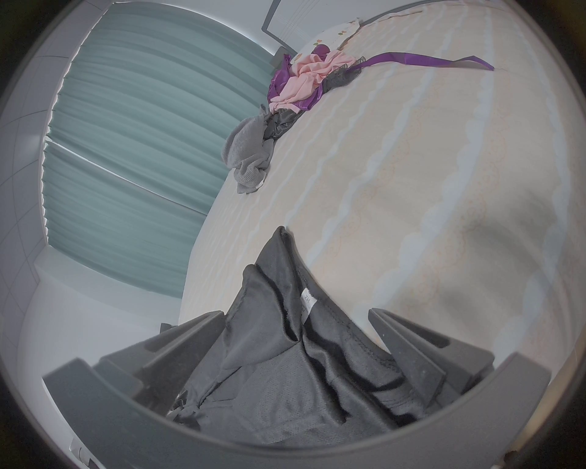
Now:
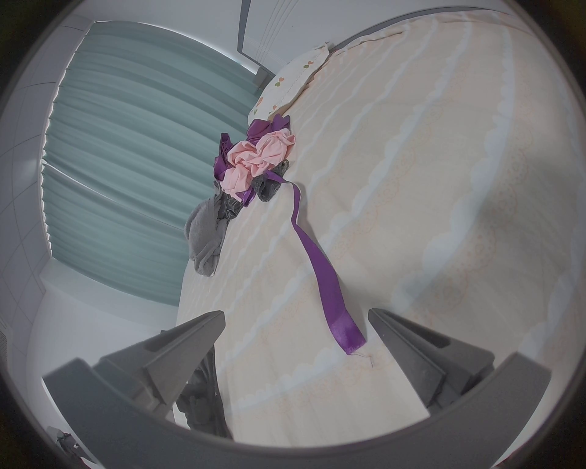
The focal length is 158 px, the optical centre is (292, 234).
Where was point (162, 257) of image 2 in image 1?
[166, 241]
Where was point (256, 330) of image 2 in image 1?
[405, 117]
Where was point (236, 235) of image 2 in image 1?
[302, 128]
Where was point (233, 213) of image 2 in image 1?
[285, 127]
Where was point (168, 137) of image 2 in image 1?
[182, 109]
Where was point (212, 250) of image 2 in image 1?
[260, 161]
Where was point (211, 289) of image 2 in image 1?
[261, 194]
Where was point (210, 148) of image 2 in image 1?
[226, 123]
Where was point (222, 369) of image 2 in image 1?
[329, 234]
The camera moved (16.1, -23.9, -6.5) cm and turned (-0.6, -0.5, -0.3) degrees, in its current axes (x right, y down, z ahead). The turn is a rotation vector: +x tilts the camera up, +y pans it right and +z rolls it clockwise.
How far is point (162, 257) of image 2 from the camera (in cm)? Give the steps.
Same point in image 1: (166, 241)
Lens distortion: too large to triangulate
Depth by eye ≈ 164.4 cm
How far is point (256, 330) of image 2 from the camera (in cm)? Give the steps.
Same point in image 1: (405, 117)
Lens distortion: too large to triangulate
Depth by eye ≈ 17.8 cm
